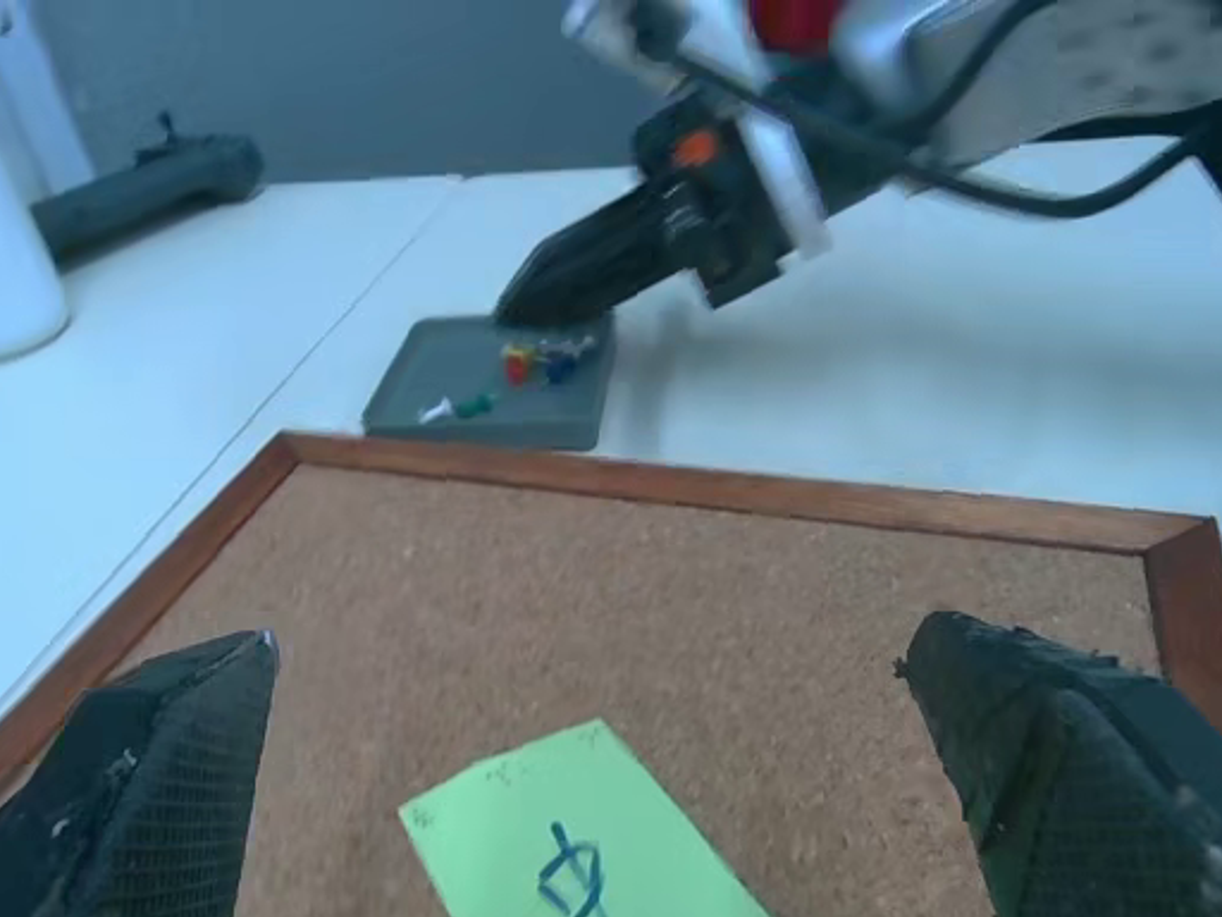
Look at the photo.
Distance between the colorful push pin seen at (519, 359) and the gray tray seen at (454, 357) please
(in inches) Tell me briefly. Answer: Estimated: 1.3 inches.
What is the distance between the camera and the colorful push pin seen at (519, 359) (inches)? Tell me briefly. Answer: About 15.0 inches from the camera.
